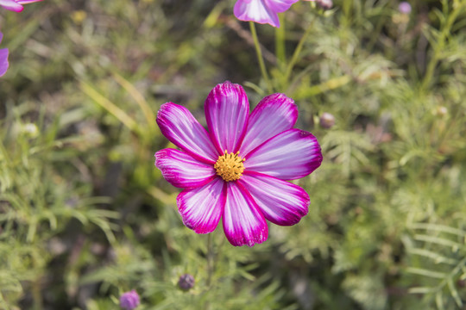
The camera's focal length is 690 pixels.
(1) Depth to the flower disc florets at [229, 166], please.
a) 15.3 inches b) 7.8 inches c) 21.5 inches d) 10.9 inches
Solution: d)
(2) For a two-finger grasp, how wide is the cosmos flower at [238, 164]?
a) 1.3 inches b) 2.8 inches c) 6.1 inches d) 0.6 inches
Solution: b)
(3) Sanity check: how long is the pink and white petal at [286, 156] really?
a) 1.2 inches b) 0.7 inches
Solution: a)
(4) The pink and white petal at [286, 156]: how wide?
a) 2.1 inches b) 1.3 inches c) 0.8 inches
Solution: c)
